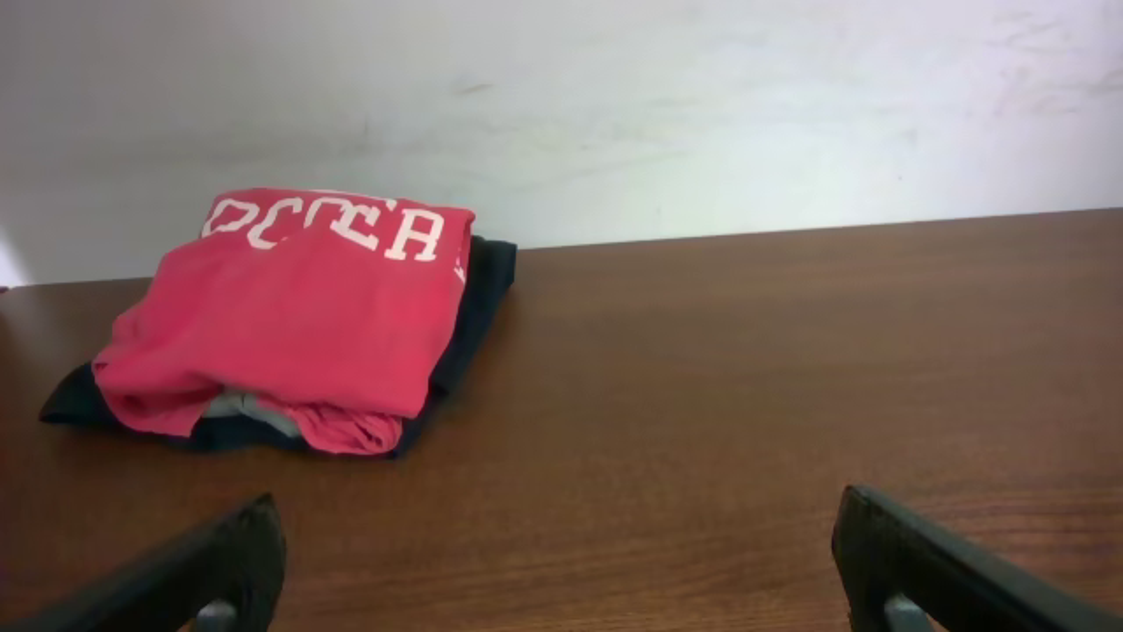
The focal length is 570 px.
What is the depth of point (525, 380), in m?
0.422
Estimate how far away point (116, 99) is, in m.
0.526
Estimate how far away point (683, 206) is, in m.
0.616
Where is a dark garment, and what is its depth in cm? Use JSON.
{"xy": [76, 406], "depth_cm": 38.7}
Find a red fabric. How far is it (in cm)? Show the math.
Location: (293, 313)
Endpoints: (138, 302), (449, 333)
Apparent span = sqrt((449 - 138)^2 + (333 - 302)^2) = 313 px
Physical span ≈ 20.2 cm
Distance = focal length * physical span / apparent span = 570 * 20.2 / 313 = 36.8 cm
